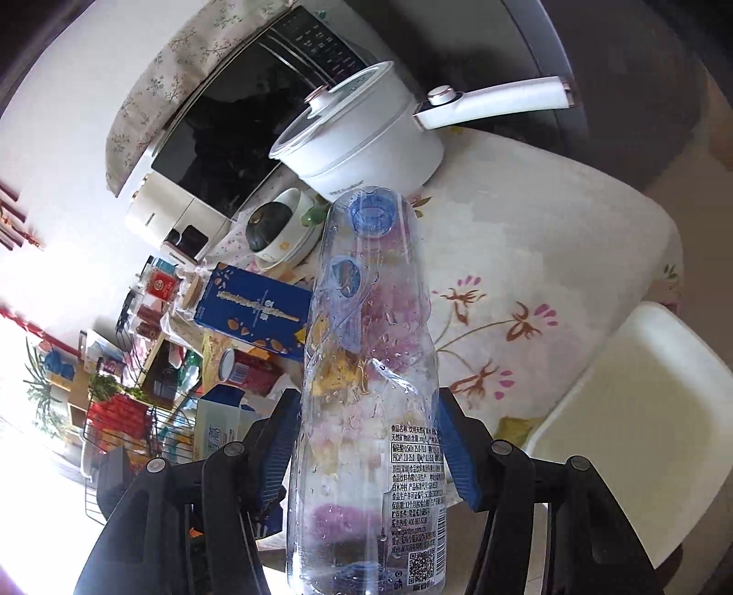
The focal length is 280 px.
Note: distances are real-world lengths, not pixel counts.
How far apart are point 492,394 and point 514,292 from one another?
0.311 feet

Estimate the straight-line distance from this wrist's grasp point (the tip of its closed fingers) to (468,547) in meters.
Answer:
0.170

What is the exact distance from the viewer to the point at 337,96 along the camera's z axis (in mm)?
303

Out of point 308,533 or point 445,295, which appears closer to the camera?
point 308,533

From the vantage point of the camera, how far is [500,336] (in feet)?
0.738

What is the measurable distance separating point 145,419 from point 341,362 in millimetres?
715

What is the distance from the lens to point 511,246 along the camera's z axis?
9.89 inches

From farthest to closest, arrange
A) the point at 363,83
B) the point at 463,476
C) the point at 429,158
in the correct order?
the point at 429,158
the point at 363,83
the point at 463,476

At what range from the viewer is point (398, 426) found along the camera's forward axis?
0.290 ft

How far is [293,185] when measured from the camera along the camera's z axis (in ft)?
1.811

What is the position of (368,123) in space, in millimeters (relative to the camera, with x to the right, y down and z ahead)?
(0, -236, 275)

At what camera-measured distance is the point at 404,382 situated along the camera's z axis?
9.9cm

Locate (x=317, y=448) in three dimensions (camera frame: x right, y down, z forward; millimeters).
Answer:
(-17, 43, 88)

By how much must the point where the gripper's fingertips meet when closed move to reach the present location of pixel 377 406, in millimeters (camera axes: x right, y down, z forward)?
(2, -8, -37)

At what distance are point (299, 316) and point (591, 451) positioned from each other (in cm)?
34.5

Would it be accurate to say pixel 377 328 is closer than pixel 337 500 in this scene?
No

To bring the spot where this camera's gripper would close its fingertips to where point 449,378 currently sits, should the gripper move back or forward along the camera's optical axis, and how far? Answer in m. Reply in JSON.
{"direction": "forward", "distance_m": 0.111}

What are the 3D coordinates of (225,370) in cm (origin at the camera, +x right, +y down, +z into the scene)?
(-19.4, 6.6, 34.5)

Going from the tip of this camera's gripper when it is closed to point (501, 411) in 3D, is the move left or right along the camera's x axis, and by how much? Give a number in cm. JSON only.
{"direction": "right", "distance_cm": 10.4}

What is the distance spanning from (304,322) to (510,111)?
1.208ft

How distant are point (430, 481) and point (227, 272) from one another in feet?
1.167

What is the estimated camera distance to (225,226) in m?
0.648

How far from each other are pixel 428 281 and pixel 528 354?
5.45 inches

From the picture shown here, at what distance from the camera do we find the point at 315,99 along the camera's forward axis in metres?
0.303

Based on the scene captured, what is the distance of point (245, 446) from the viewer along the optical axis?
0.076m

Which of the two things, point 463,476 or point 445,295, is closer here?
point 463,476

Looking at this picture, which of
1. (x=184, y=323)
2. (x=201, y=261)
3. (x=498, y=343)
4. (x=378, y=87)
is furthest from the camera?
(x=184, y=323)
